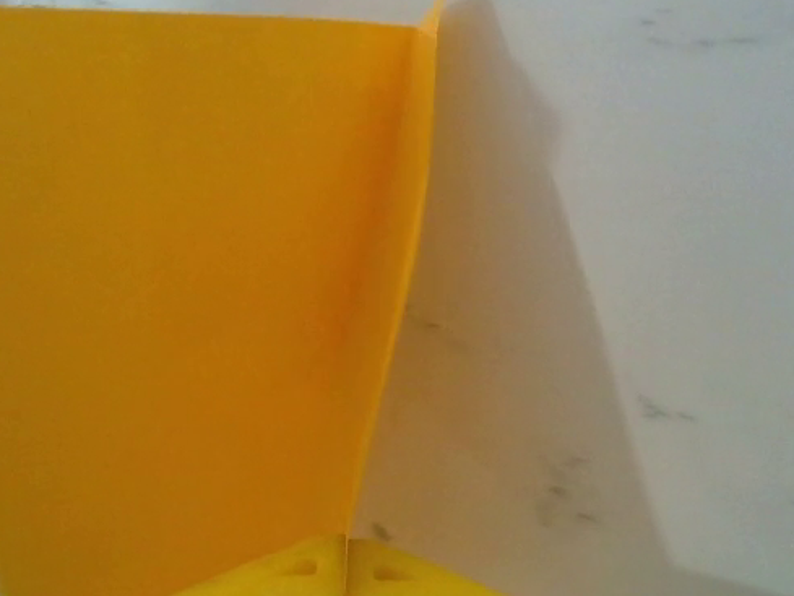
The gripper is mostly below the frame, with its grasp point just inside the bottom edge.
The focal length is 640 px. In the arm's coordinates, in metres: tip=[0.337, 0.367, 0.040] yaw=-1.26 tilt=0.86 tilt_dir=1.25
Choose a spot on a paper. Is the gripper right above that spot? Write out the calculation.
Paper: pixel (148, 255)
Where the gripper would land: (441, 537)
Error right in the picture ≈ -0.031 m
Error up in the picture ≈ 0.048 m
Picture right, in the arm's axes = (cos(yaw), sin(yaw)) = (cos(-1.26), sin(-1.26)) = (0.306, -0.952)
Picture up, in the arm's axes = (-sin(yaw), cos(yaw)) = (0.952, 0.306)
Move = error right × picture right + error up × picture up = -0.031 × (0.306, -0.952) + 0.048 × (0.952, 0.306) = (0.036, 0.044) m
New position = tip + move = (0.337, 0.367) + (0.036, 0.044) = (0.373, 0.411) m
Distance to move = √(0.036² + 0.044²) = 0.057 m
Lined up (within 0.02 m)? 0.057 ≥ 0.02, so no
